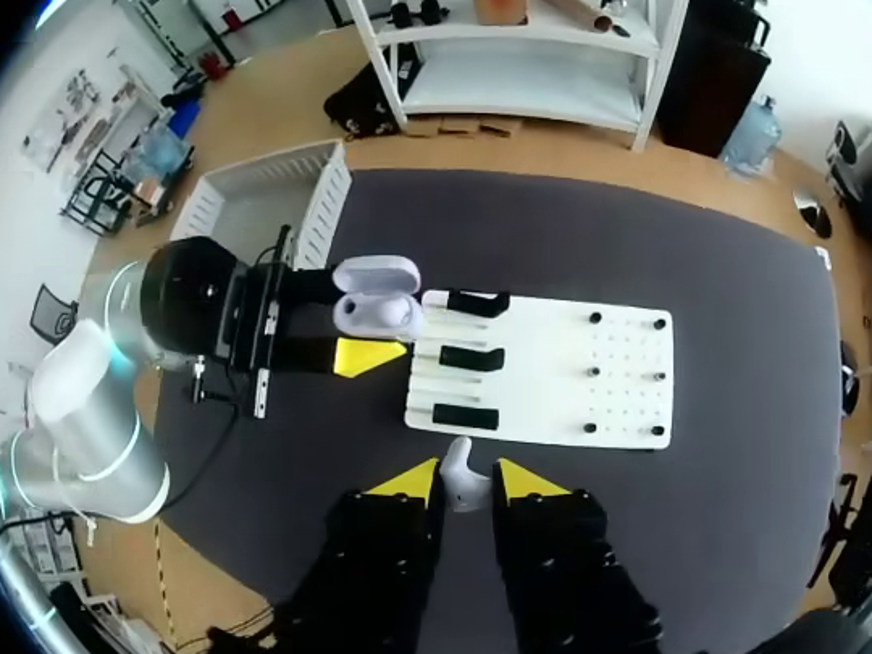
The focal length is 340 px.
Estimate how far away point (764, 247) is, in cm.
37.2
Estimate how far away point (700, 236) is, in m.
0.39
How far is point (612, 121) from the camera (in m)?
1.17
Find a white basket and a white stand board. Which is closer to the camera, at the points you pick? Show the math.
White basket: at (238, 205), depth ≈ 48.5 cm
White stand board: at (580, 383), depth ≈ 35.3 cm
Comparison: 35.3 < 48.5
Closer to the camera: white stand board
